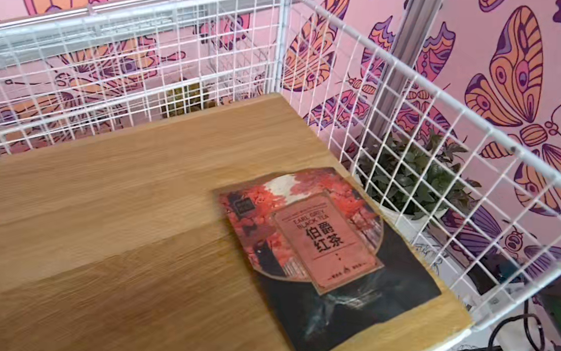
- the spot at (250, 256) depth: 0.17 m
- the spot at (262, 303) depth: 0.16 m
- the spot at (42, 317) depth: 0.13 m
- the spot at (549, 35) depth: 0.52 m
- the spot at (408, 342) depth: 0.15 m
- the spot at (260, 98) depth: 0.27 m
